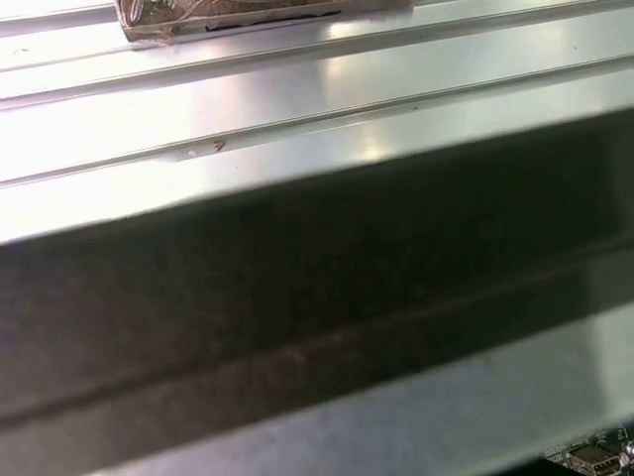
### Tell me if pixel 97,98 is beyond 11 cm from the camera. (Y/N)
Y

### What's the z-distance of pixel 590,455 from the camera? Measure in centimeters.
around 17.4 cm

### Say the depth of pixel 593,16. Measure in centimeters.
around 23.9 cm

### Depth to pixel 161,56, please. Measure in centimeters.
around 19.7 cm

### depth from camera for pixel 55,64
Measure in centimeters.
around 18.7 cm

